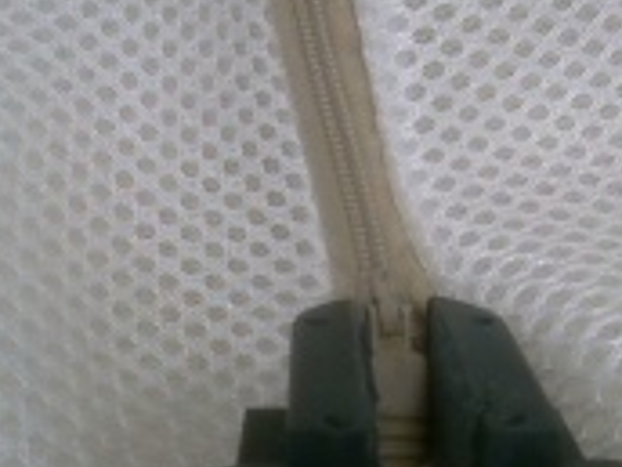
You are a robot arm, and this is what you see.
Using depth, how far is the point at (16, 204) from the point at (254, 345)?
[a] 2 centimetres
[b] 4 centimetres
b
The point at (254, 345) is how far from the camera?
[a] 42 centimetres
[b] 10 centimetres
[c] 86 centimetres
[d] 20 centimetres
b
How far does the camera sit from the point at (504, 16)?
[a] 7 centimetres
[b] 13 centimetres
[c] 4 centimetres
b
